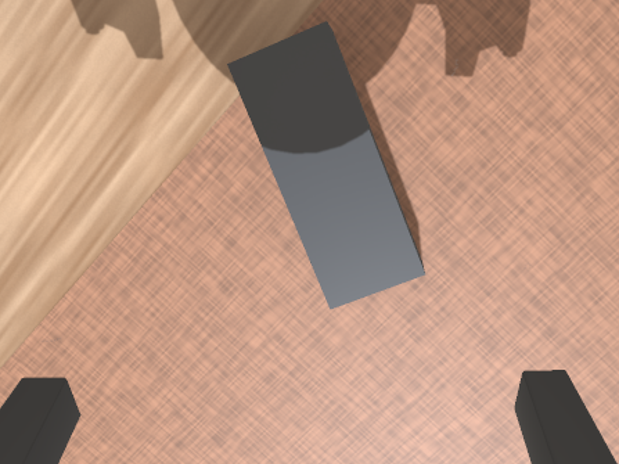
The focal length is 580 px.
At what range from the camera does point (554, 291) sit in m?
0.21

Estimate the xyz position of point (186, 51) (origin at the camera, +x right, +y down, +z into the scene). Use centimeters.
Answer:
(-4.3, -6.4, 20.9)

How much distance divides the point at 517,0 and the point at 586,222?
0.08 meters

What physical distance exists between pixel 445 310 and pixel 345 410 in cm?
5.6

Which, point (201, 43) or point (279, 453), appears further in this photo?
point (279, 453)

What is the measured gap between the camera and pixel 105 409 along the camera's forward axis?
24.0cm

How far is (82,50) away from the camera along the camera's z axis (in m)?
0.21

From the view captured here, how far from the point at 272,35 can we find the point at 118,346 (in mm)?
133

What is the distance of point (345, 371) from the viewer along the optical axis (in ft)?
0.73

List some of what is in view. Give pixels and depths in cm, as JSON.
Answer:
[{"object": "block", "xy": [327, 165], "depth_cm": 19.0}]

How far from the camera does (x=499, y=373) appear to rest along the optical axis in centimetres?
21.5

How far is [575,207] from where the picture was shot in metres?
0.20

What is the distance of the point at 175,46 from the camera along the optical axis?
20.9 centimetres

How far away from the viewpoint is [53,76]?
0.22 meters

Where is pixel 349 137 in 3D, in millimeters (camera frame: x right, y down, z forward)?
(13, -31, 188)

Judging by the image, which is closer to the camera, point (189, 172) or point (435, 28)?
point (435, 28)

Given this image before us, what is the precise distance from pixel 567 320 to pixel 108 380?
179 mm
